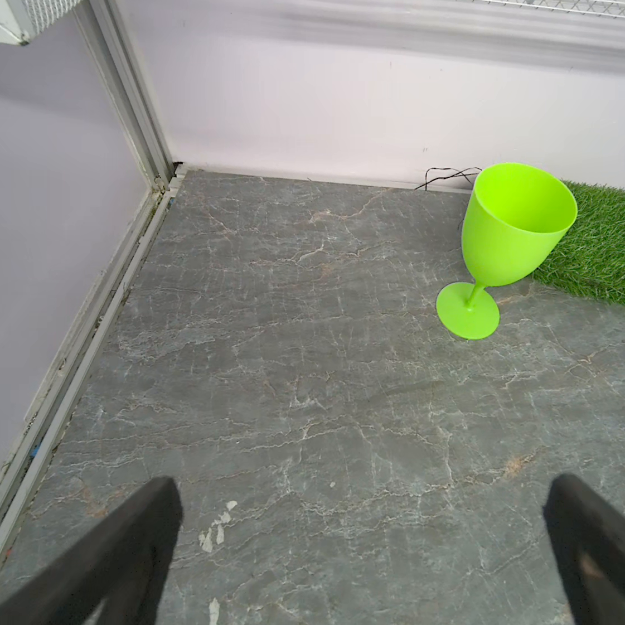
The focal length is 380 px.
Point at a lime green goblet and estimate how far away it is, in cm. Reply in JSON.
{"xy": [523, 205], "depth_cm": 35.4}
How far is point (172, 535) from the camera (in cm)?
9.4
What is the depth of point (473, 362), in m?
0.408
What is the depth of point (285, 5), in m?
0.439
